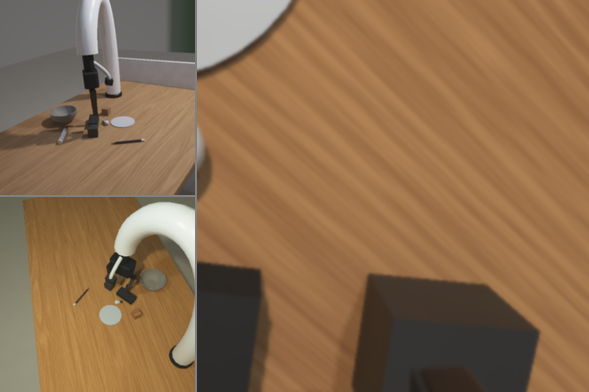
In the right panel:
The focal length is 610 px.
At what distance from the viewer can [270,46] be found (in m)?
0.17

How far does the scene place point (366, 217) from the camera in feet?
0.61

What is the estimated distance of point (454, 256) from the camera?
0.19 meters

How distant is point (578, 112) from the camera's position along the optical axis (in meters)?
0.19

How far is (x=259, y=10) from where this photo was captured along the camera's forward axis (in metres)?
0.17

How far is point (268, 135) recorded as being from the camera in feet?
0.57

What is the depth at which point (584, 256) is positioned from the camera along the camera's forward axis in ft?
0.67

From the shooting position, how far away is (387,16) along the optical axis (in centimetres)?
17.7

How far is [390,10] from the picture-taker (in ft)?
0.58
